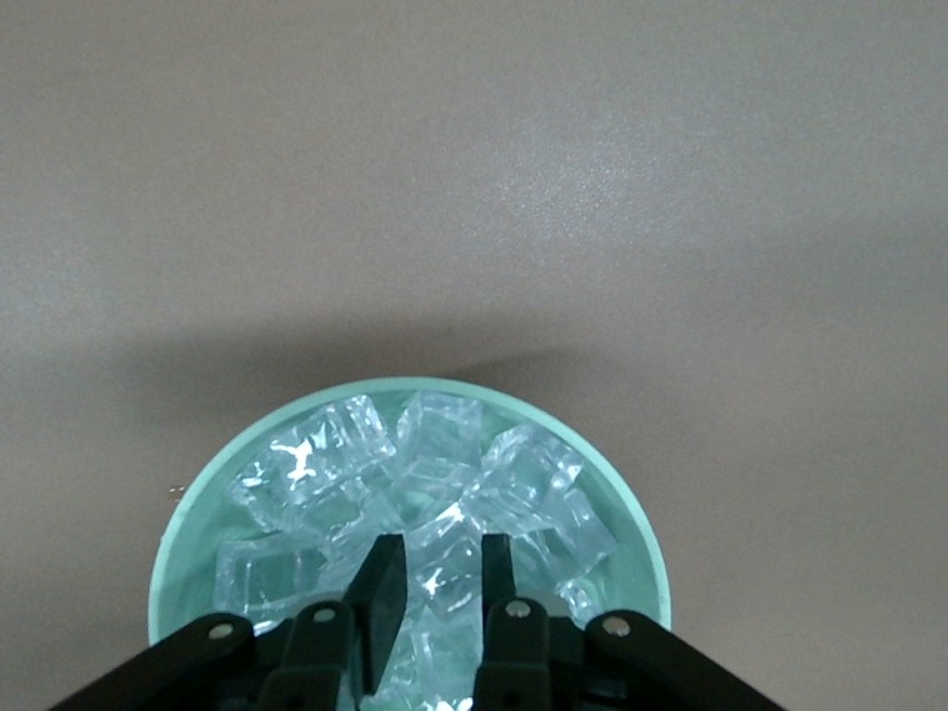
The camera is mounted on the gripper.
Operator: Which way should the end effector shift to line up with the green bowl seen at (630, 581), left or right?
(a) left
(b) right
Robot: b
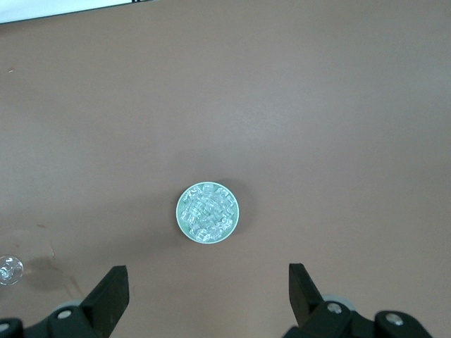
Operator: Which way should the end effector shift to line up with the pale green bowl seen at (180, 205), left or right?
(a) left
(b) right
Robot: a
